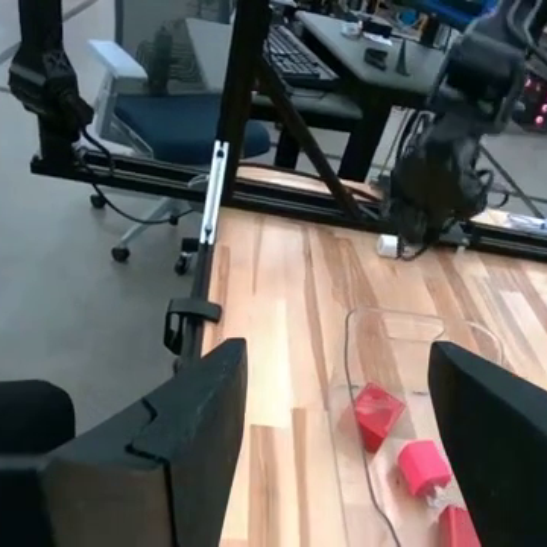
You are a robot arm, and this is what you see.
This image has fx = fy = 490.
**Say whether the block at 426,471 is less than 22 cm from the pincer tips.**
No

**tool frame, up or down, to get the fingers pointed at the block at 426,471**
Down

